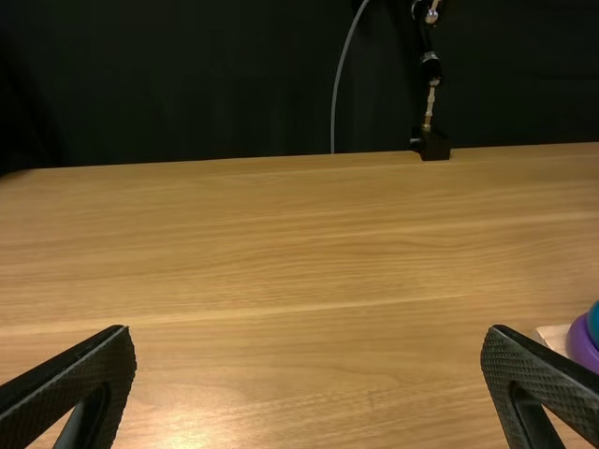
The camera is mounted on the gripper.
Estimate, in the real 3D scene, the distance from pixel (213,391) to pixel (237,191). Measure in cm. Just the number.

30.1

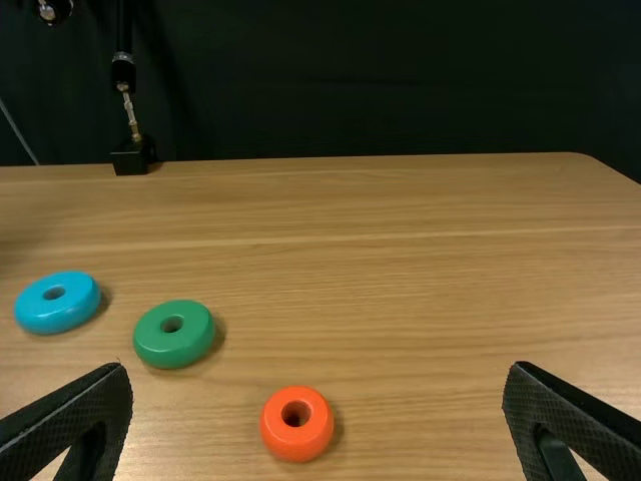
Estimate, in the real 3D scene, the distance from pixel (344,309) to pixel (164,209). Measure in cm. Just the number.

27.1

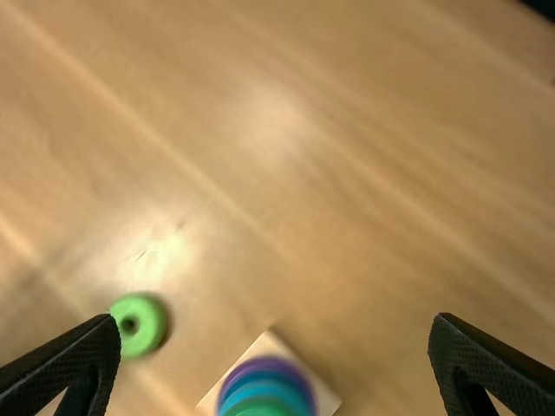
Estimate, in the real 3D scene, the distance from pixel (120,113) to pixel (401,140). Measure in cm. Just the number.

27.9

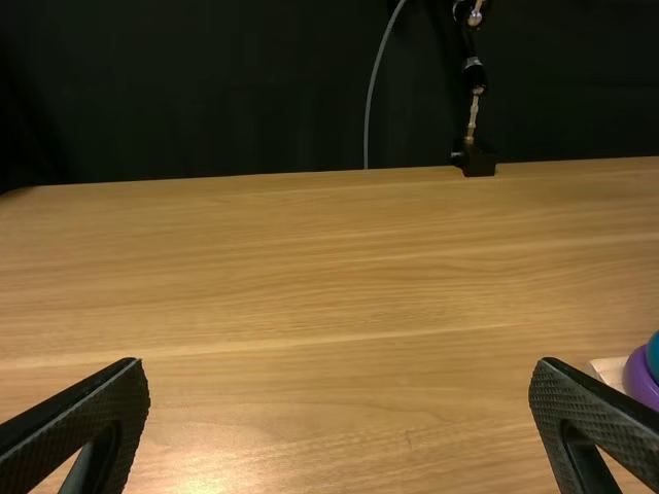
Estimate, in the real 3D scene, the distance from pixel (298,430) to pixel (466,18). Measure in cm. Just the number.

49.0

